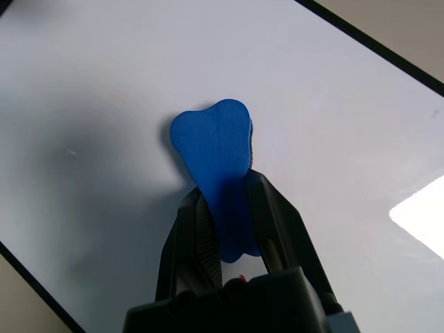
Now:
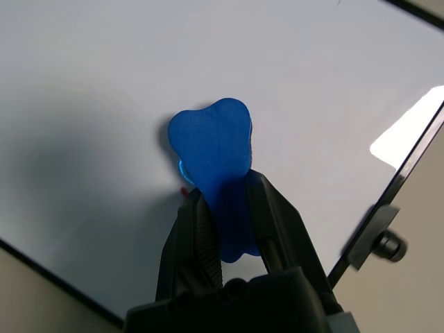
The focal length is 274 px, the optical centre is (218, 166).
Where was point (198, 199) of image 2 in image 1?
on the gripper
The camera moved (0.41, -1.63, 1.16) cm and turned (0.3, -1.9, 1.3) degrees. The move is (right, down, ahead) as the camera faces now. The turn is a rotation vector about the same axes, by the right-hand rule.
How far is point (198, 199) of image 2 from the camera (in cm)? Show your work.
Match in image 1: it moves with the camera, so can't triangulate
Depth by eye ≈ 12.0 cm
